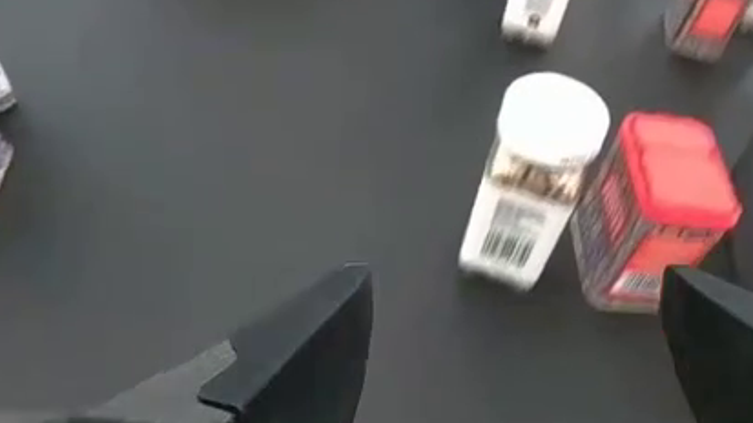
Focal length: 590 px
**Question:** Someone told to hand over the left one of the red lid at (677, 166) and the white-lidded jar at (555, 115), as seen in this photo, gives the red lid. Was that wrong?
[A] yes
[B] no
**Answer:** [A] yes

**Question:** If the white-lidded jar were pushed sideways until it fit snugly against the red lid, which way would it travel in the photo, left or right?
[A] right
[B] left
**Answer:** [A] right

